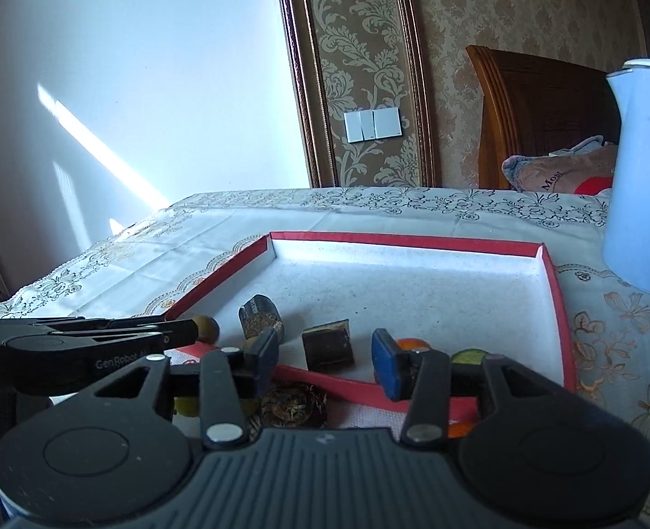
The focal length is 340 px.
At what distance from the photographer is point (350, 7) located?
77.9 centimetres

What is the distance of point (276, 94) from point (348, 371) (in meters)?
0.852

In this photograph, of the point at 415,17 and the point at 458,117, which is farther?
the point at 458,117

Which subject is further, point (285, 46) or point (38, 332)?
point (285, 46)

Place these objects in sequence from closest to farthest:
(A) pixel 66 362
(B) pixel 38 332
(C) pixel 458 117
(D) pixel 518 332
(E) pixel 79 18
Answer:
(A) pixel 66 362, (B) pixel 38 332, (D) pixel 518 332, (E) pixel 79 18, (C) pixel 458 117

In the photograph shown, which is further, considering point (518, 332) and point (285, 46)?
point (285, 46)

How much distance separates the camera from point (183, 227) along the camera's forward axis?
0.611m

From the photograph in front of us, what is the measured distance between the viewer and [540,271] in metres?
0.280

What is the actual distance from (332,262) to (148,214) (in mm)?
801

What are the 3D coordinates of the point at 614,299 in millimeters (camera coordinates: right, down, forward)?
(272, 36, 234)

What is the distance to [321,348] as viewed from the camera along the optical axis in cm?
22.5

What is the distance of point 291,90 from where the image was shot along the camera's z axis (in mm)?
864

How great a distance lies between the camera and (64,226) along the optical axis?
0.880 m

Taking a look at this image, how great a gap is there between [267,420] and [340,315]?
133 mm

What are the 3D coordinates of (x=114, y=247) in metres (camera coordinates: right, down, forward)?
(-0.421, -0.030, 0.588)

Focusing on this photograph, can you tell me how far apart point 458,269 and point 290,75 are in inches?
29.78

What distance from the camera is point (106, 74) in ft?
2.425

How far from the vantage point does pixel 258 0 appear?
738mm

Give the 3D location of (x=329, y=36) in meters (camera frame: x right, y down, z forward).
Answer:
(0.013, -0.638, 0.803)

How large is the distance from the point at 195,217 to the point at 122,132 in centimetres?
47.0

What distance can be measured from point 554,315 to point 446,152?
1.005 meters

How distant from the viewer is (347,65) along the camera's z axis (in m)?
0.850

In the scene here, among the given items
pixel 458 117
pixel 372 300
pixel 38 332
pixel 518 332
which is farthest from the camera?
pixel 458 117
